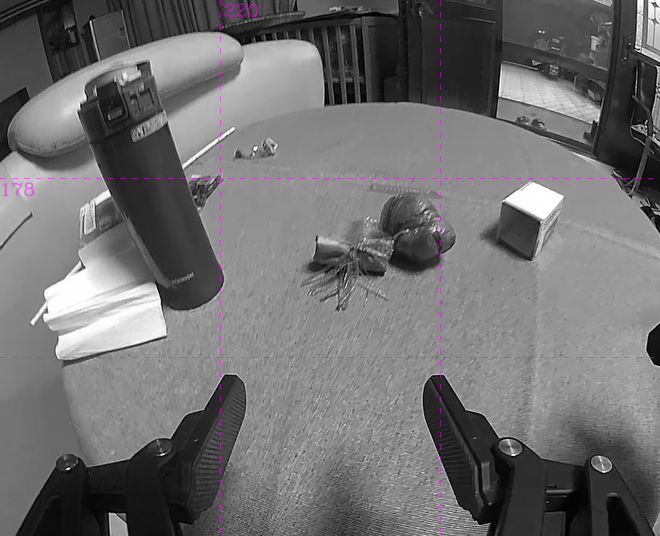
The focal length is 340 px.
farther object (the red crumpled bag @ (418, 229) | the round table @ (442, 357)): the red crumpled bag
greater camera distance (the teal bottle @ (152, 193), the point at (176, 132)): the point at (176, 132)
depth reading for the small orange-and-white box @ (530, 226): 28.5 centimeters
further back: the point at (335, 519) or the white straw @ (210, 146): the white straw @ (210, 146)
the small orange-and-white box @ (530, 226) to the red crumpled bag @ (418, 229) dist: 11.8 centimeters
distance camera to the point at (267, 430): 20.4 centimeters
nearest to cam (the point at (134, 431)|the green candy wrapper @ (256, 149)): the point at (134, 431)
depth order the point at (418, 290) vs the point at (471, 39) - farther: the point at (471, 39)
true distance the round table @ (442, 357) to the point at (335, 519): 13.8 centimeters
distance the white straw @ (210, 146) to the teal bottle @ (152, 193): 44.8 centimeters
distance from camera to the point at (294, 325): 27.0 centimeters
